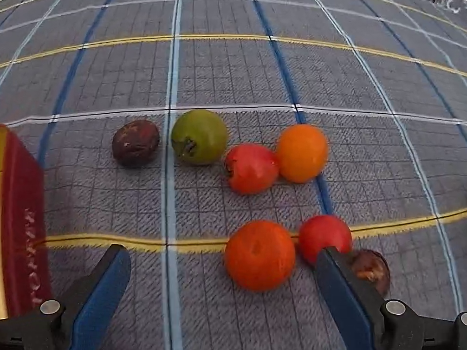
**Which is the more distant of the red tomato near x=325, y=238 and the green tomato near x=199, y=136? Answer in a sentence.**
When the red tomato near x=325, y=238 and the green tomato near x=199, y=136 are compared by camera distance, the farther is the green tomato.

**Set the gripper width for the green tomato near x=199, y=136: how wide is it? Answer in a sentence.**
The breadth of the green tomato near x=199, y=136 is about 3.7 centimeters.

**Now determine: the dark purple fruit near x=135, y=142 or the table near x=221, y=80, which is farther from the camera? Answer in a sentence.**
Of the dark purple fruit near x=135, y=142 and the table, the camera is farther from the table.

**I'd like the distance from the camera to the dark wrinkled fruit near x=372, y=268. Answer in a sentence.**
Seen from the camera, the dark wrinkled fruit near x=372, y=268 lies at a depth of 13.7 centimeters.

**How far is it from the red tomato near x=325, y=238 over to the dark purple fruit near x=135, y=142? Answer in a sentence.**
The vector from the red tomato near x=325, y=238 to the dark purple fruit near x=135, y=142 has a length of 12.6 centimeters.

